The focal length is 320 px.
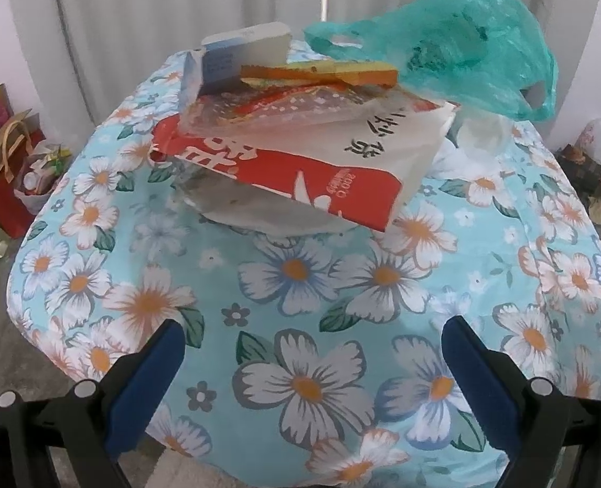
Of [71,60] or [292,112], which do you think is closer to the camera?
[292,112]

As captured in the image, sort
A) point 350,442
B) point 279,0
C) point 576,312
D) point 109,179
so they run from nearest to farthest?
point 350,442
point 576,312
point 109,179
point 279,0

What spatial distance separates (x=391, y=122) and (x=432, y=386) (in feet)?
0.50

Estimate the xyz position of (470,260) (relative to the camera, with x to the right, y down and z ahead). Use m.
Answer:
(0.128, 0.013, 0.218)

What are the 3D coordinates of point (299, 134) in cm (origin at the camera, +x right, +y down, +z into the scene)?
(-0.1, -6.0, 17.2)

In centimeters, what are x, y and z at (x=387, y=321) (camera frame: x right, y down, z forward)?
(5.4, 4.8, 19.0)

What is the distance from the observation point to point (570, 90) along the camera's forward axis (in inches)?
33.66

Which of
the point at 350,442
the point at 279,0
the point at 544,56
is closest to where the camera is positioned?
the point at 350,442

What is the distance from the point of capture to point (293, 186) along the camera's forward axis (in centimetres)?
14.9

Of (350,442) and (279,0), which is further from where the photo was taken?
(279,0)

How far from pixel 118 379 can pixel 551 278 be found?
293 mm

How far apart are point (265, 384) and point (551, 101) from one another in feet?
0.91

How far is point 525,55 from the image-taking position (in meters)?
0.18

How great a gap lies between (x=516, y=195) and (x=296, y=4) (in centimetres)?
108.2

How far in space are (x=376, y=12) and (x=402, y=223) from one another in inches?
44.19

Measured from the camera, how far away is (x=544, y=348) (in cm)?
17.0

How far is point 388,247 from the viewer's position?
0.23 meters

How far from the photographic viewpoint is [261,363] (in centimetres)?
17.3

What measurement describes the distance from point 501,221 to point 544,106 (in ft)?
0.35

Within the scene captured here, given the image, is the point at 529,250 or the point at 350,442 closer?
the point at 350,442

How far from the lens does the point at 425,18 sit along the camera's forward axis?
25.3 centimetres

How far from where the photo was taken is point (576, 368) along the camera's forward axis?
0.16m

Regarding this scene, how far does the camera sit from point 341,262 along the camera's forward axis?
0.22 m
